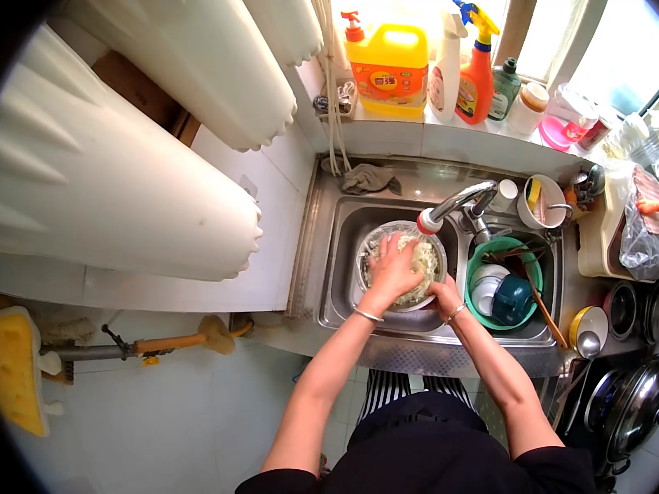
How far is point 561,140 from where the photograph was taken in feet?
1.204

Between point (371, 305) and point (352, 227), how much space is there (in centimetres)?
35.8

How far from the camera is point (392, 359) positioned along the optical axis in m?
0.575

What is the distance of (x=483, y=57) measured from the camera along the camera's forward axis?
286 millimetres

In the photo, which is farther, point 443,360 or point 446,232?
point 446,232

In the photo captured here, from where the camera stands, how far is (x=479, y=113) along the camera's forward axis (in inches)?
16.00

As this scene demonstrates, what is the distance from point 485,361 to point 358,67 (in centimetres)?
58.7

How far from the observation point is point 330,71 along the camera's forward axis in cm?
39.7

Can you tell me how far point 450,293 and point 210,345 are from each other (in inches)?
18.98

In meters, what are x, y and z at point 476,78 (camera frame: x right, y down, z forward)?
(0.262, -0.318, 0.332)

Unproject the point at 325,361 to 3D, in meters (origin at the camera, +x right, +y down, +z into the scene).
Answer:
(-0.009, 0.174, 0.359)

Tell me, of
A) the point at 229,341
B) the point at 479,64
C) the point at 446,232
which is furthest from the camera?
the point at 446,232

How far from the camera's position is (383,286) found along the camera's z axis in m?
0.419

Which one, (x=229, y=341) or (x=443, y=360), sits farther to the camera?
(x=443, y=360)

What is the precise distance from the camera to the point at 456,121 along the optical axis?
1.510 ft

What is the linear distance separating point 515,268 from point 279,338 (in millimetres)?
780

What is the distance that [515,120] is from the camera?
1.348 ft

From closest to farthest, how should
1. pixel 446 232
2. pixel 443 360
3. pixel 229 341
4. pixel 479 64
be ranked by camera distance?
pixel 479 64 < pixel 229 341 < pixel 443 360 < pixel 446 232

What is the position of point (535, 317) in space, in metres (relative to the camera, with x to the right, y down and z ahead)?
(0.622, 0.214, 0.559)

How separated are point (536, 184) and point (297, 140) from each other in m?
0.618

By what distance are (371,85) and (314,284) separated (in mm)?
502

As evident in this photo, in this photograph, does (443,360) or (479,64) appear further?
(443,360)

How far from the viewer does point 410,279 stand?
431mm
